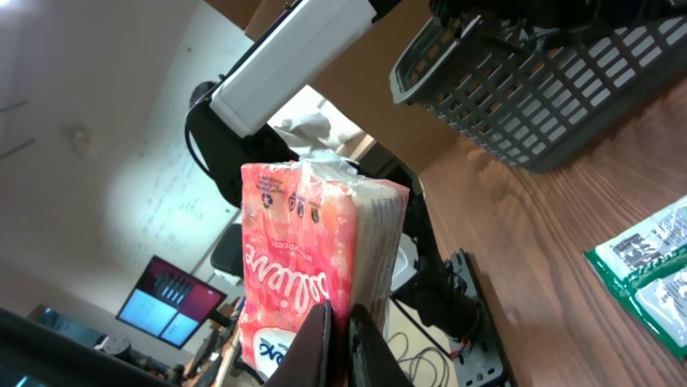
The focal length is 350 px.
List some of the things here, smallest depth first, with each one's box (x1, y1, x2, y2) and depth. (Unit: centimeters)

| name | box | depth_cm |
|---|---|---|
| green and white packet | [585, 197, 687, 359] | 36.4 |
| gray plastic basket | [391, 18, 687, 172] | 52.0 |
| computer monitor | [117, 256, 226, 348] | 156.0 |

